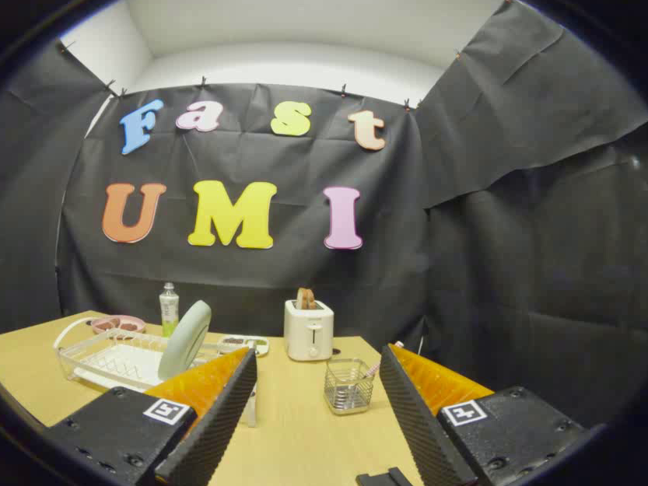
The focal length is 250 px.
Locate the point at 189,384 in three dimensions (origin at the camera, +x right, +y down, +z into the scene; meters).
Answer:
(-0.060, 0.072, 0.082)

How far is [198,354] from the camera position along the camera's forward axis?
53.7cm

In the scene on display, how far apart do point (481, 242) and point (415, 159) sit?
647 mm

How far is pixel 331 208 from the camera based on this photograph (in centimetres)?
106.3

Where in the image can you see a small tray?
(243, 345)

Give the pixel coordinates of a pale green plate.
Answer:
(185,339)

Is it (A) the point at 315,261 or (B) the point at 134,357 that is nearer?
(B) the point at 134,357

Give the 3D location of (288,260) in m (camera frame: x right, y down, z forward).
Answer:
(-0.139, 0.078, 0.990)

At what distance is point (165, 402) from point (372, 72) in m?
1.810

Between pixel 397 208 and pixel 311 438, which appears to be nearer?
pixel 311 438

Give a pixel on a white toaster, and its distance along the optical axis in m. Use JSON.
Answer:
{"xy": [308, 329], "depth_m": 0.621}

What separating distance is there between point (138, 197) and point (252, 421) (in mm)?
1058

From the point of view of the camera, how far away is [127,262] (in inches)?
31.79

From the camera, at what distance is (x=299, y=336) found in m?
0.616

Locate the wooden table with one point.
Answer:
(293,449)

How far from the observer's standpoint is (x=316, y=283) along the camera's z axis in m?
1.004

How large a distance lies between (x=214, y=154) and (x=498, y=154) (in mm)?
1123

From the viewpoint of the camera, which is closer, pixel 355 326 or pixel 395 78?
pixel 355 326

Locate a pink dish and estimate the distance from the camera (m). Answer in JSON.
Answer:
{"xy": [118, 322], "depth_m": 0.628}

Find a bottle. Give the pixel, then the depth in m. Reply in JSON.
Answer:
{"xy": [169, 310], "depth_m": 0.625}

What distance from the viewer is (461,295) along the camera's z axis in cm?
82.6

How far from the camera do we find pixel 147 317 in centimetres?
80.3

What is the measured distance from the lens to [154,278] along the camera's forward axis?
0.841m
